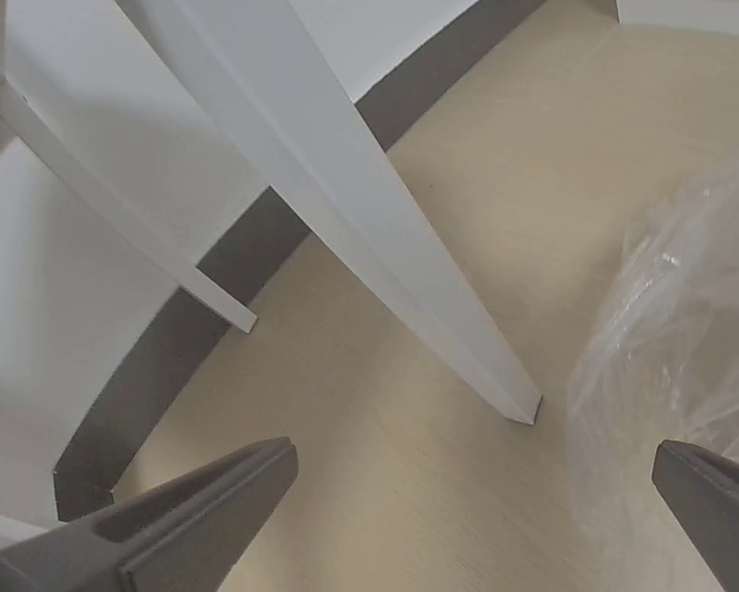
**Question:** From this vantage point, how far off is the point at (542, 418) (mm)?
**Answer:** approx. 277 mm

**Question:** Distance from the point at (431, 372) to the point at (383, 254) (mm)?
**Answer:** approx. 244 mm

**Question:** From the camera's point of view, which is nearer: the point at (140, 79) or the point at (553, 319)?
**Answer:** the point at (553, 319)

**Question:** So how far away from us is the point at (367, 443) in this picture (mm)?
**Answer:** approx. 351 mm

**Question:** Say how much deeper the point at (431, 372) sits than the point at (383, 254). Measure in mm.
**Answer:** approx. 225 mm

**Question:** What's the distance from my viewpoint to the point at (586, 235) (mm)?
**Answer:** approx. 335 mm

